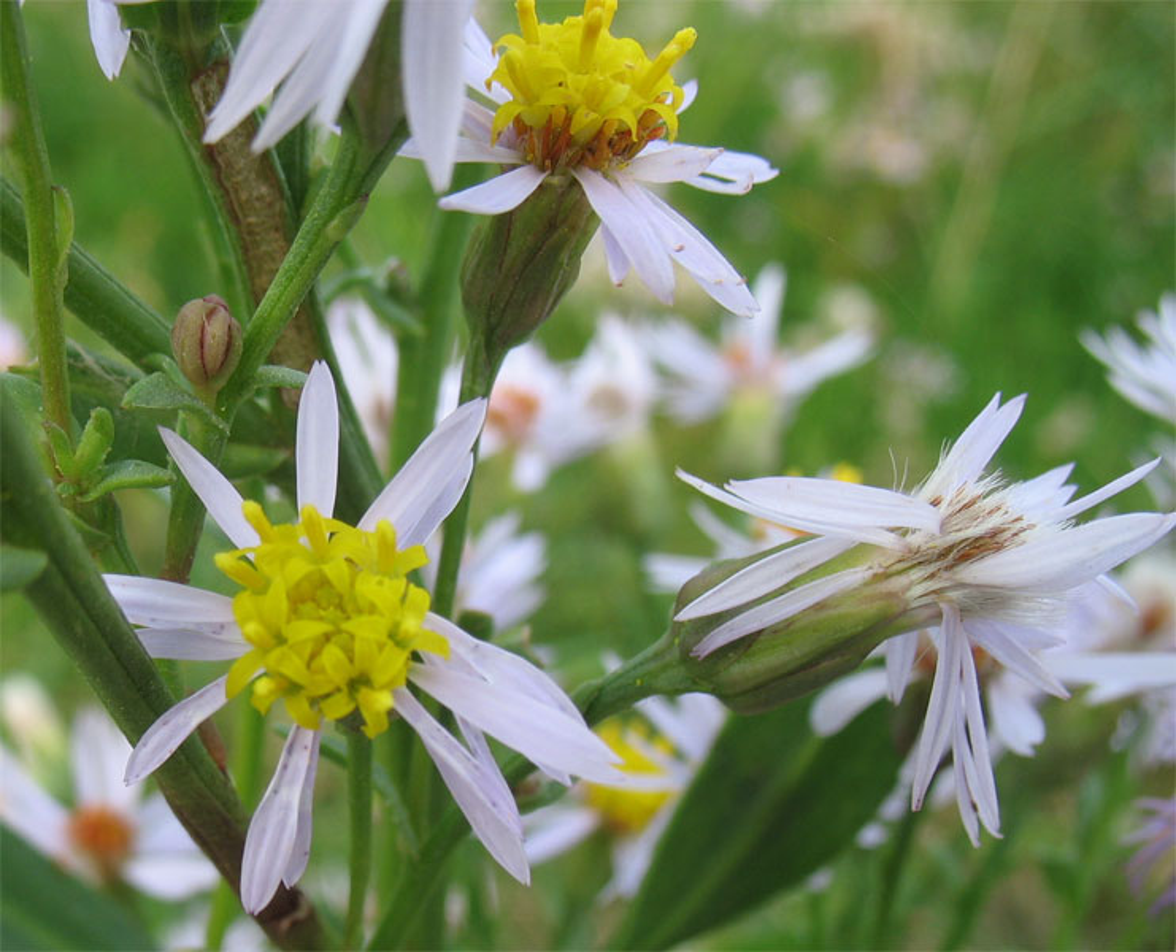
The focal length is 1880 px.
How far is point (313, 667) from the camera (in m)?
0.061
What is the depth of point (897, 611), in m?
0.064
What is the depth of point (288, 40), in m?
0.053
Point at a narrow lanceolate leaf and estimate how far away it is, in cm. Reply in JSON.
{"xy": [770, 827], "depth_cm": 9.0}
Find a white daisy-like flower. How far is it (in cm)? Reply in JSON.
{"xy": [348, 643], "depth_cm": 6.1}
